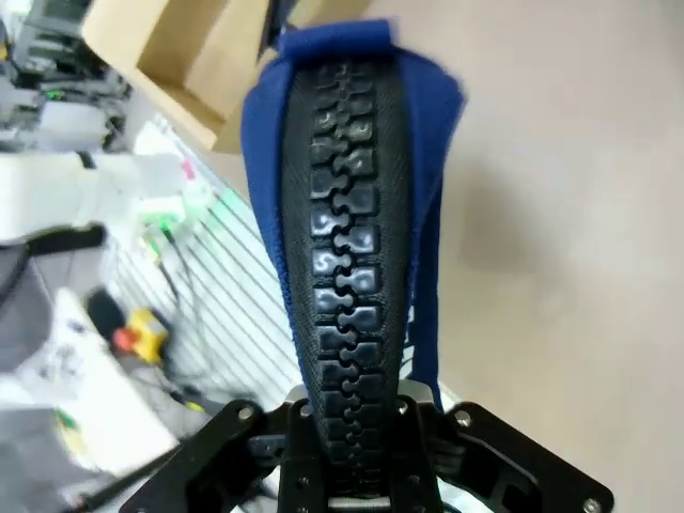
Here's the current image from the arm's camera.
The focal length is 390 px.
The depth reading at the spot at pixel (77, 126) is 168.3 cm.
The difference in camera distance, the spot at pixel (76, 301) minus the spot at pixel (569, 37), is 47.9 cm.
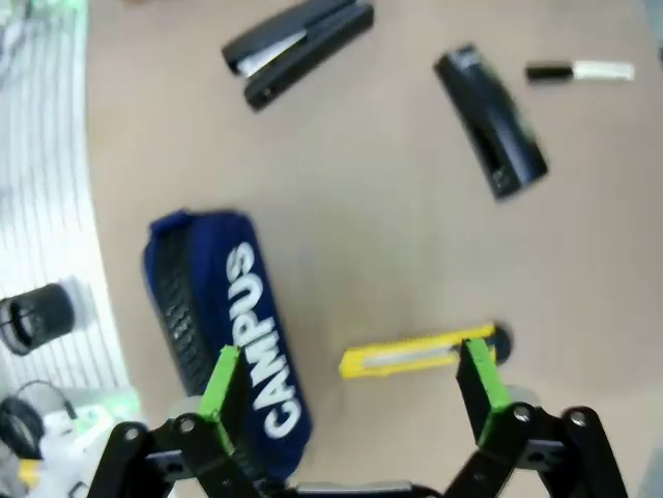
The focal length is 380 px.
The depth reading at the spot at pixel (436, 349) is 29.3 cm.
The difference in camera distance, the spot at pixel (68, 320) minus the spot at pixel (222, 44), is 16.9 cm.
